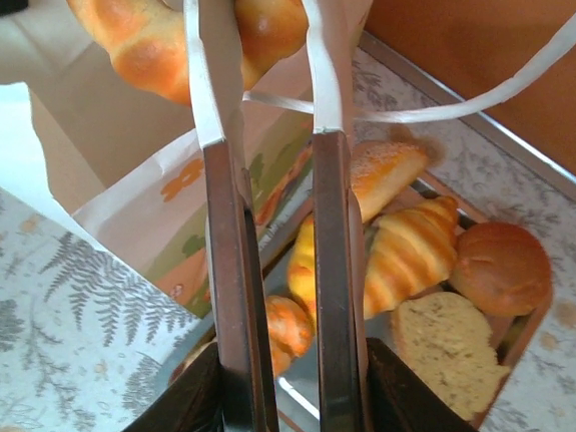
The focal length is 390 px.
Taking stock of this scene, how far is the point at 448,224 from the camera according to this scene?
37.8 centimetres

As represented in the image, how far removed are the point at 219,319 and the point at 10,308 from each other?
1.207 ft

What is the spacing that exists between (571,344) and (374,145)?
286 mm

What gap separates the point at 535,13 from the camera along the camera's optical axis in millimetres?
376

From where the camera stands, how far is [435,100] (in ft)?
1.537

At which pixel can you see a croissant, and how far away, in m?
[410,250], 0.357 m

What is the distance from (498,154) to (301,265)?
276 millimetres

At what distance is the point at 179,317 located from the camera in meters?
0.364

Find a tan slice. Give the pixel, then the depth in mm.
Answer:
(450, 350), 353 mm

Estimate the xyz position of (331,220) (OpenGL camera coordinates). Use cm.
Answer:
(0.9, -0.1, -8.4)

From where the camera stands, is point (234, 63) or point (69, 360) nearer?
point (234, 63)

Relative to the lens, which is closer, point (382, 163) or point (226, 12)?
point (226, 12)

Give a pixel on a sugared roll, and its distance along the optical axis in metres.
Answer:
(384, 169), 0.365 metres

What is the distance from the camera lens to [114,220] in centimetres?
13.8

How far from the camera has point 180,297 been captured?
265 millimetres

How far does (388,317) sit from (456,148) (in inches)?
8.34

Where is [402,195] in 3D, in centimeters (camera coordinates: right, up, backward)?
(12.2, 2.1, -42.0)

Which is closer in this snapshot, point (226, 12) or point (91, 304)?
point (226, 12)

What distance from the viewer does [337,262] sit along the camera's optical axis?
0.081 m

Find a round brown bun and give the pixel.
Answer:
(503, 268)

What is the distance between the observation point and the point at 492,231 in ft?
1.226

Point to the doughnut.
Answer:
[144, 33]
